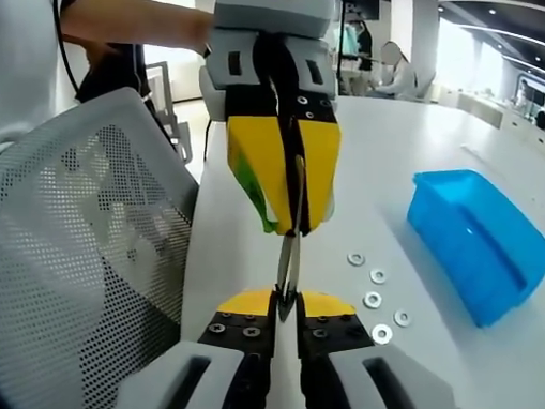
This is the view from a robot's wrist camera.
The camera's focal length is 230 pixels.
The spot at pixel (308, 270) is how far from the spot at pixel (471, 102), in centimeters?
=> 329.4 cm
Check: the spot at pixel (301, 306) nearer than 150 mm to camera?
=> yes
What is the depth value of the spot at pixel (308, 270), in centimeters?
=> 18.1 cm
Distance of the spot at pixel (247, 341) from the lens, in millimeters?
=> 71 mm
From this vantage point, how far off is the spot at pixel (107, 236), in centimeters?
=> 15.3 cm
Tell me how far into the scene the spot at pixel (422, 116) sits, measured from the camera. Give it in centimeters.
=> 58.7 cm
